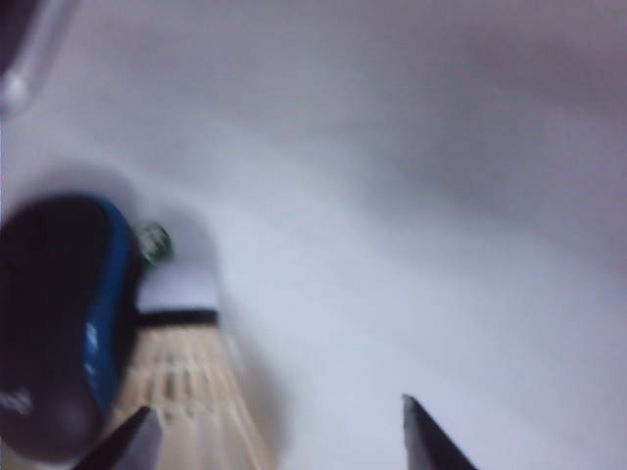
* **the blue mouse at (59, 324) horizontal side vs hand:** left
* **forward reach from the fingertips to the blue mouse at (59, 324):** 4.5 cm
